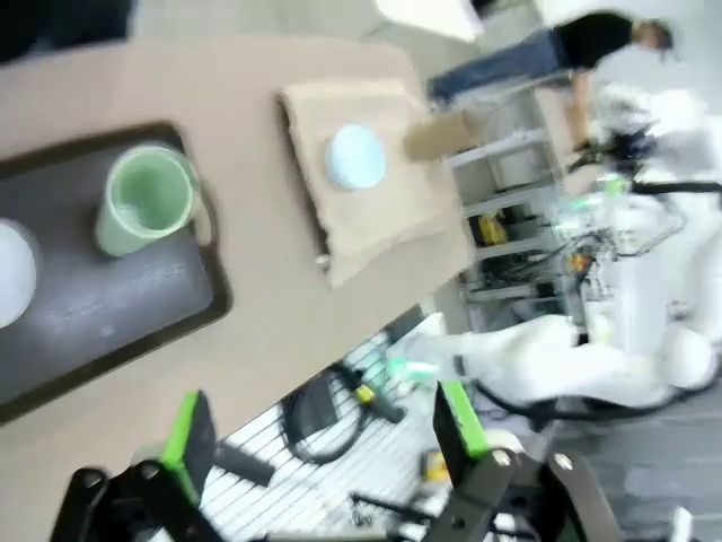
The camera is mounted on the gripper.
the depth at point column 491, row 273?
103.9 in
How far from point column 491, row 273 is the table at column 271, row 282?
89.5 in
The table at column 271, row 282 closer than point column 467, row 57? Reply YES or NO.
YES
Report the depth value at point column 602, row 279.
86.7 in
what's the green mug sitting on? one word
tray
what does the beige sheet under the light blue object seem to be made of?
It seems to be made of cloth.
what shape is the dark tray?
It looks rectangular with rounded corners.
